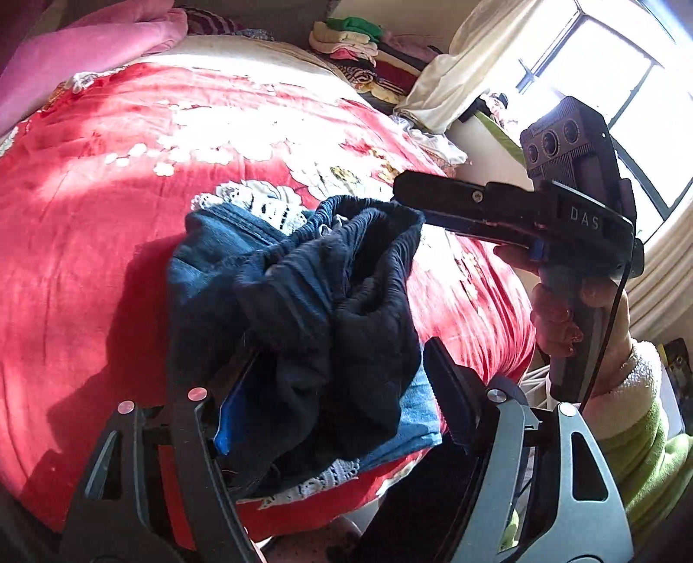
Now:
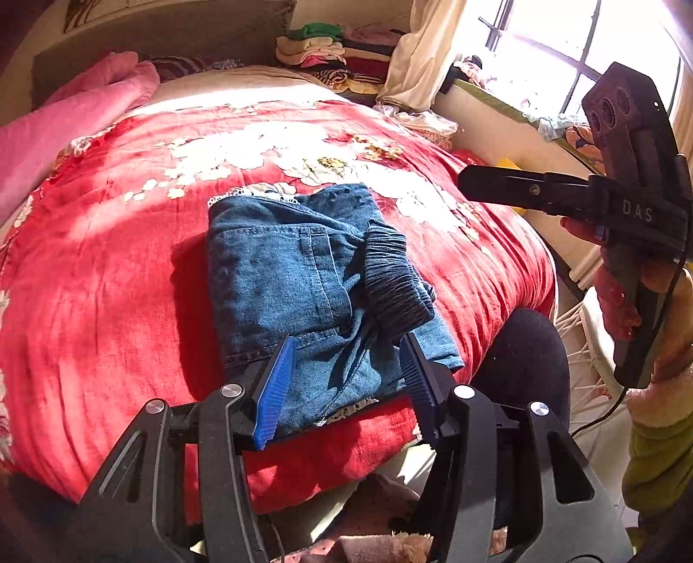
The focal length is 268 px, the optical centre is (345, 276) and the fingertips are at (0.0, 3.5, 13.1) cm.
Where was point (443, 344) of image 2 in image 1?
[426, 422]
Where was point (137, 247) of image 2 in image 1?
[105, 232]
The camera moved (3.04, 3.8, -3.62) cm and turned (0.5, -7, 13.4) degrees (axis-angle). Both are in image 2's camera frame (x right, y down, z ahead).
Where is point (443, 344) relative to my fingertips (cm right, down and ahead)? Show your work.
Same point in image 1: (426, 422)
Lens distortion: too large to triangulate
Depth: about 20.6 cm
Right of the camera: about 8.1 cm
Down from the camera: about 5.7 cm
From the fingertips = (right, down, depth) - fingertips = (8.1, 5.7, 20.6) - (0.0, 3.5, 13.1) = (8.1, 2.2, 7.5) cm
Between the fingers? no
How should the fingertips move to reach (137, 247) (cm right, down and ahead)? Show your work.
Same point in image 1: (105, 232)
Lens distortion: too large to triangulate
Depth: about 20.6 cm
Right of the camera: about -20.8 cm
Down from the camera: about -2.9 cm
From the fingertips = (right, down, depth) - fingertips = (-20.8, -2.9, 20.6) - (0.0, 3.5, 13.1) = (-20.8, -6.4, 7.5) cm
Between the fingers? no
